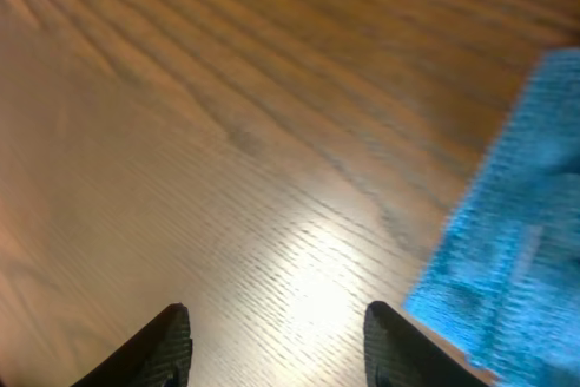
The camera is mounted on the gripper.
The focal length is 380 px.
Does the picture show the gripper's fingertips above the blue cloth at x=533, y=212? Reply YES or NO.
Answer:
NO
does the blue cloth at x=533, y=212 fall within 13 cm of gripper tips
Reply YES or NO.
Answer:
YES
